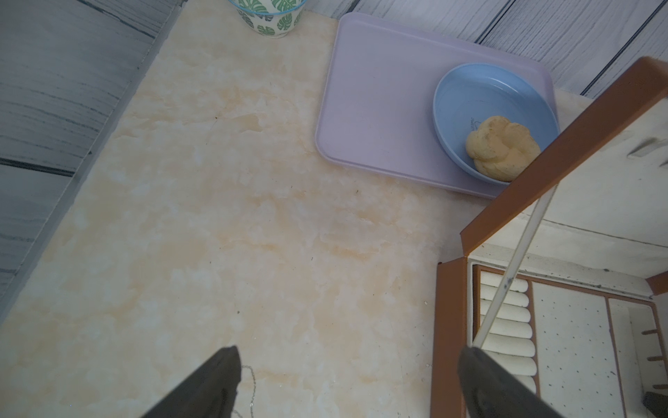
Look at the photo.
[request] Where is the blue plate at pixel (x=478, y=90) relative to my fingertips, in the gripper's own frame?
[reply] right: 22.1cm, up: 9.3cm and forward: 36.2cm
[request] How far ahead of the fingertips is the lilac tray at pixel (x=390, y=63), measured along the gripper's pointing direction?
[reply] 38.0cm
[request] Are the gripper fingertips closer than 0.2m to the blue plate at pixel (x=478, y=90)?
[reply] no
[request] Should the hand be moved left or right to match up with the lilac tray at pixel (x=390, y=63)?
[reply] right
